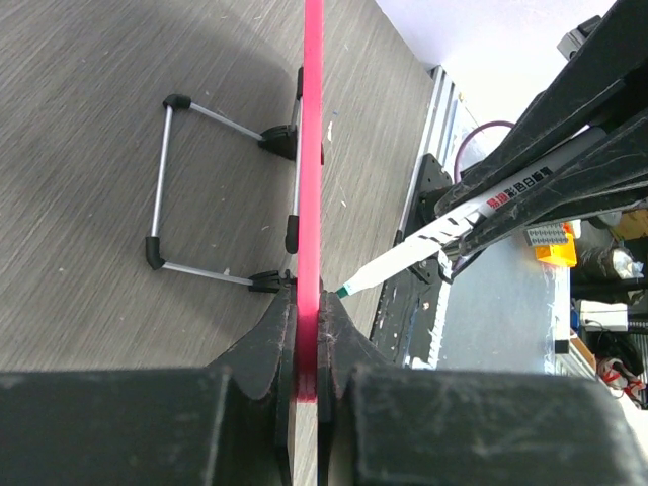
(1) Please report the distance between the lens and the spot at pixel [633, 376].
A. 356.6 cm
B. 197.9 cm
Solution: A. 356.6 cm
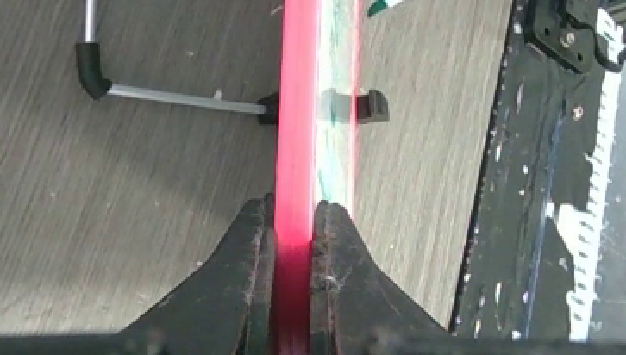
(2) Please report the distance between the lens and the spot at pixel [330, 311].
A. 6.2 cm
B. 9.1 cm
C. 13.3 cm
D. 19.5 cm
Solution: B. 9.1 cm
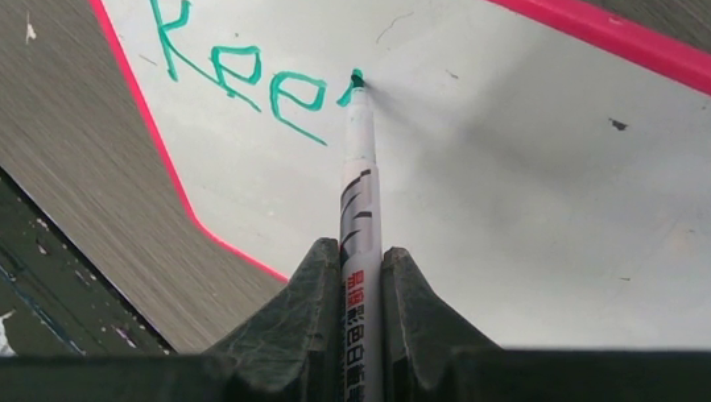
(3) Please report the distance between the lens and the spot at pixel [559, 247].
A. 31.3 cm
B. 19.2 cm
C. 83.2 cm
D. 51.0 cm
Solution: B. 19.2 cm
